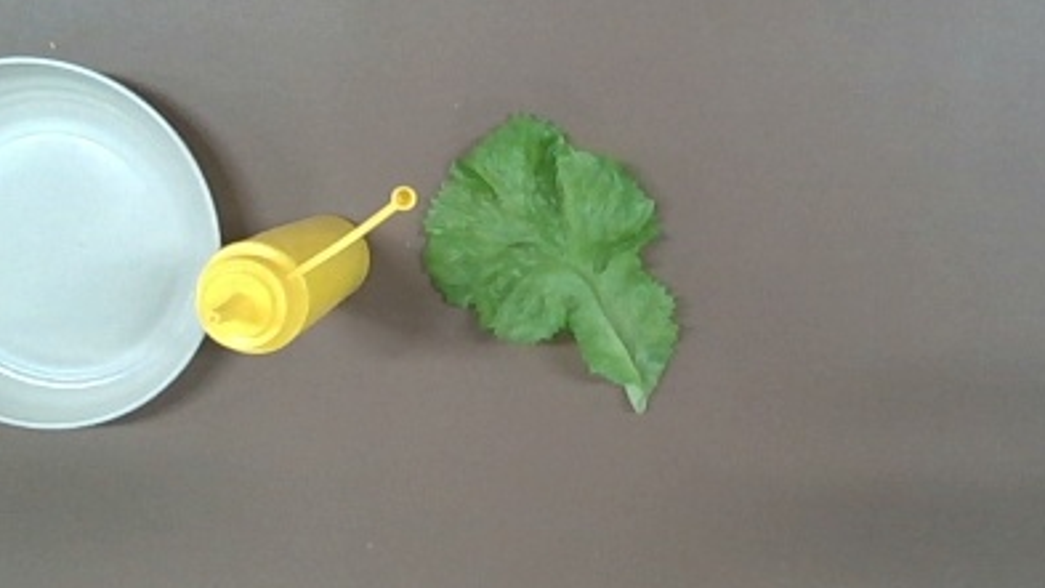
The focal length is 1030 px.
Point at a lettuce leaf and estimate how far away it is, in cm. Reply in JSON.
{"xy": [541, 227], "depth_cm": 54.9}
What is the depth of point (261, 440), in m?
0.58
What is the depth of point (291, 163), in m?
0.56
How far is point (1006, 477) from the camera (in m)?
0.58
